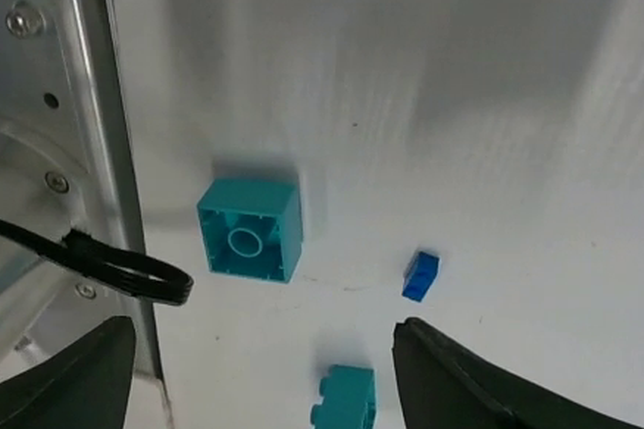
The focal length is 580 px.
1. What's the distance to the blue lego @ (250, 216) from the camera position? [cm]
It's roughly 20.7 cm from the lens.
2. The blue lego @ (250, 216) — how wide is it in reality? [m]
roughly 0.037 m
